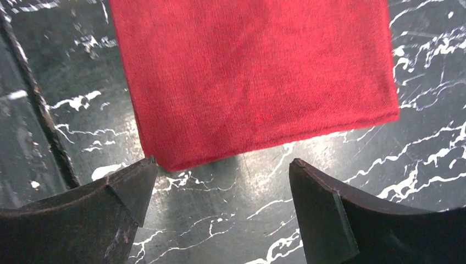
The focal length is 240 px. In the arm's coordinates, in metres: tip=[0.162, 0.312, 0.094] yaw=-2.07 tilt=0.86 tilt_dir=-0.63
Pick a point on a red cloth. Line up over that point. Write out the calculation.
Red cloth: pixel (258, 74)
Spot straight below the gripper: (212, 152)
Error right in the image ≈ 0.041 m
Error up in the image ≈ 0.070 m
Image right, in the arm's axes = (cos(yaw), sin(yaw)) = (cos(-2.07), sin(-2.07)) = (-0.479, -0.878)
Image up, in the arm's axes = (-sin(yaw), cos(yaw)) = (0.878, -0.479)
Move = error right · image right + error up · image up = 0.041 · (-0.479, -0.878) + 0.070 · (0.878, -0.479) = (0.042, -0.070) m
Target = tip + move = (0.162, 0.312) + (0.042, -0.070) = (0.204, 0.242) m
Distance to move = √(0.042² + (-0.070)²) = 0.082 m
Lined up to begin with (within 0.02 m)? 0.082 ≥ 0.02, so no
